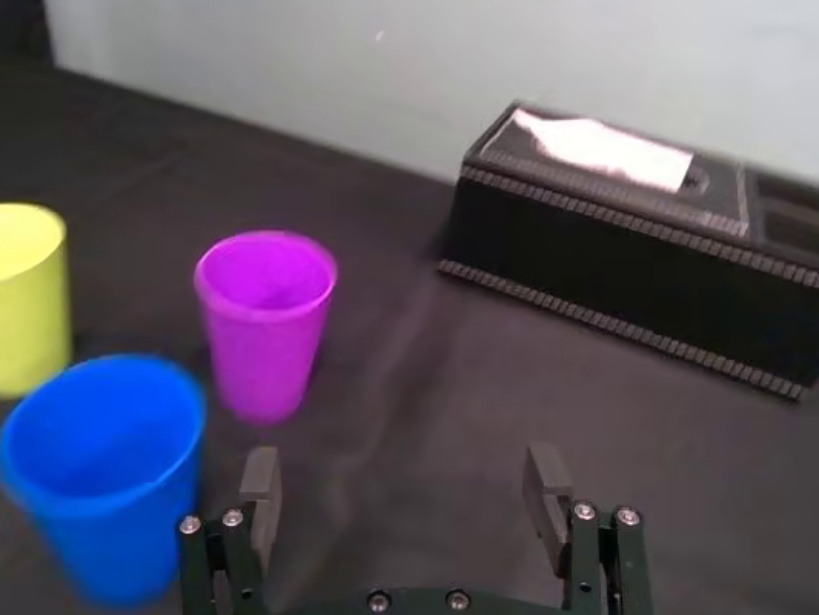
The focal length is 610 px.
The width across the purple cup seen at (x=263, y=283) works out to 6 centimetres.
Of the pair the blue cup seen at (x=97, y=452) and the purple cup seen at (x=263, y=283), the one farther out is the purple cup.
In the real world, the longest dimension of the purple cup seen at (x=263, y=283) is about 9 centimetres.
